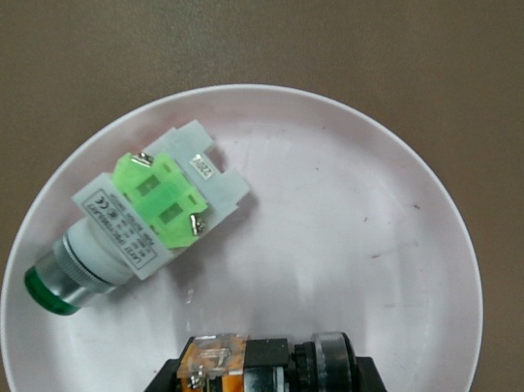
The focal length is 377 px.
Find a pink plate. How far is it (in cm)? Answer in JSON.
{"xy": [369, 238], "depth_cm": 16.2}
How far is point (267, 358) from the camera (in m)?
0.14
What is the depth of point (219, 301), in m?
0.16
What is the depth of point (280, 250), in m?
0.16
